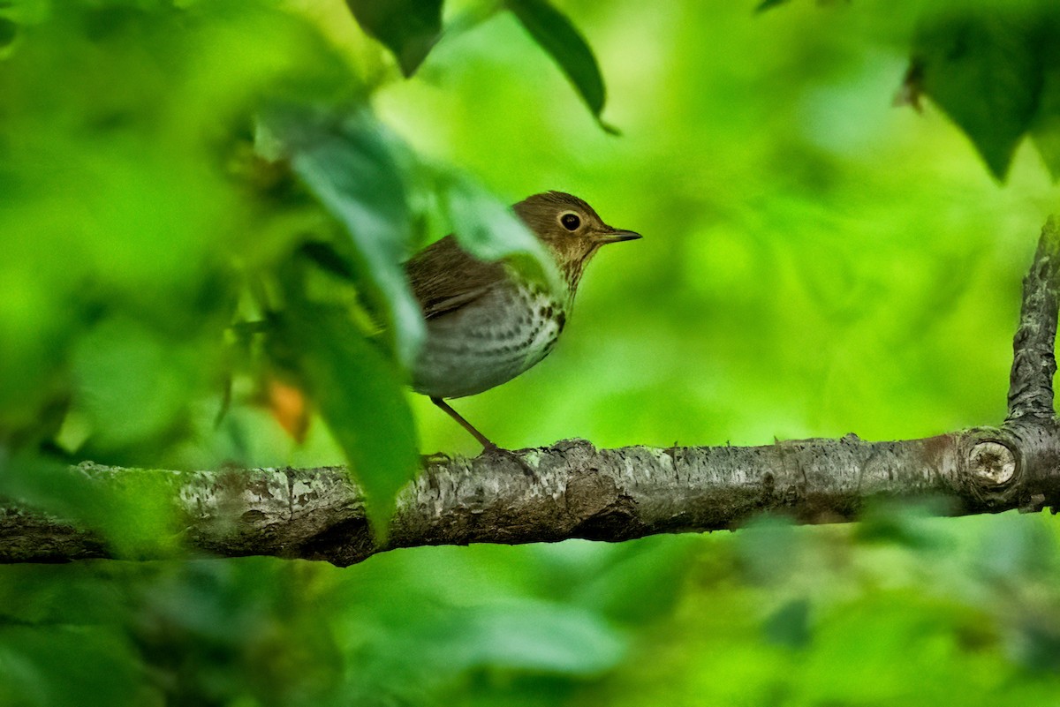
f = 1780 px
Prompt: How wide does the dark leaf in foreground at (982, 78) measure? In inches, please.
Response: 2

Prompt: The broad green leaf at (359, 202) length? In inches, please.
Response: 3

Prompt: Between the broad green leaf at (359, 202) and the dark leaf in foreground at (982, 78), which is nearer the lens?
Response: broad green leaf

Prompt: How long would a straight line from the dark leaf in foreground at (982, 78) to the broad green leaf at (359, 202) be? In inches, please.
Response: 11

